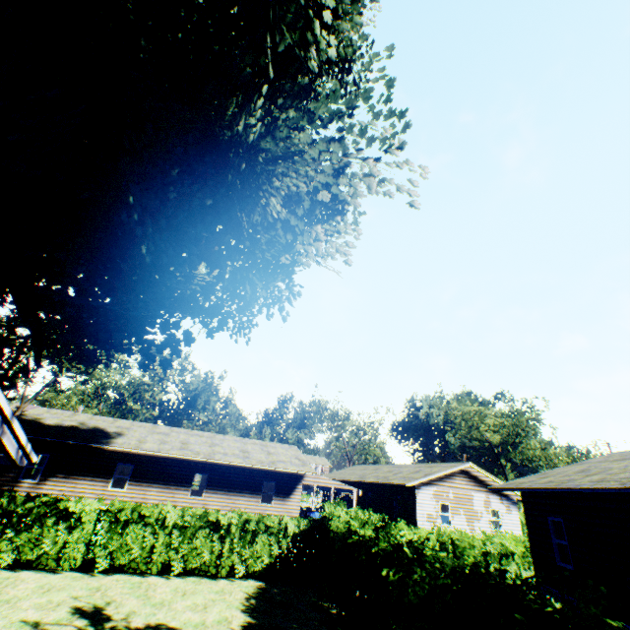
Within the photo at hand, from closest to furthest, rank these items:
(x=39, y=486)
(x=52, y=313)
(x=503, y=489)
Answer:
(x=52, y=313) < (x=503, y=489) < (x=39, y=486)

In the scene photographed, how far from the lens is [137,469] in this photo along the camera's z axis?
70.3ft

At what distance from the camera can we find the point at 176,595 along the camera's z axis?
34.2 ft

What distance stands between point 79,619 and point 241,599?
477cm

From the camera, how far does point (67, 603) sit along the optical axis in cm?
890

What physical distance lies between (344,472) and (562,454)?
6934 cm

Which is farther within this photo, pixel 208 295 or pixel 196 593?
pixel 208 295

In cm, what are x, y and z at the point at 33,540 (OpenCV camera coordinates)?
(-983, 790, 1102)

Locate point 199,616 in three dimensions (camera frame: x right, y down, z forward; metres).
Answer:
(-3.34, 8.71, 9.09)

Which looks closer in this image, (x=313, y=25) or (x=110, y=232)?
(x=313, y=25)

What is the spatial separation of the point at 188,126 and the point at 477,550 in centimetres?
2183

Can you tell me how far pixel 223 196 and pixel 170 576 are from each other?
14.2 metres

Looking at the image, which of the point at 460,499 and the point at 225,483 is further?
the point at 460,499

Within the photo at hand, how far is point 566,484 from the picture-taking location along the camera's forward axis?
1045 centimetres

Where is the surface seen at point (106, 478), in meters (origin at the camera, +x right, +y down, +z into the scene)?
(-13.65, 10.75, 20.66)

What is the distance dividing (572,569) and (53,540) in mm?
18767

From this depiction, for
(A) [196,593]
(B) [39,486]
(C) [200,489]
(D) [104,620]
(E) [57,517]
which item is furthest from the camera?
(C) [200,489]

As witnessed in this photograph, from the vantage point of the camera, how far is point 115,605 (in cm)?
913

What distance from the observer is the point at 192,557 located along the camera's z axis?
485 inches

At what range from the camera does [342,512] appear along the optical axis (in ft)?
35.2

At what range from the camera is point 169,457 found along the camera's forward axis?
879 inches

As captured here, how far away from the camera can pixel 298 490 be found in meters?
24.2

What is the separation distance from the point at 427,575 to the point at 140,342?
14534 millimetres
